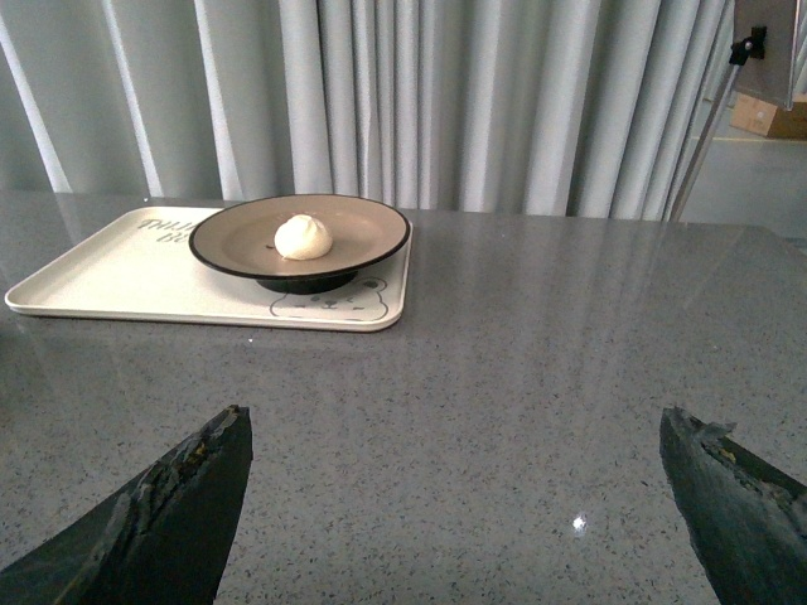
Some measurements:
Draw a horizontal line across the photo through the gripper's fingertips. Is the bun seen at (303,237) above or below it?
The bun seen at (303,237) appears above the gripper's fingertips in the photo.

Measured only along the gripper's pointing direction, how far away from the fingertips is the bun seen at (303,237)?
It's 393 mm.

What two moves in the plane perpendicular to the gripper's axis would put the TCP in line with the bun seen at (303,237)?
Move the gripper 110 mm left and 120 mm down.

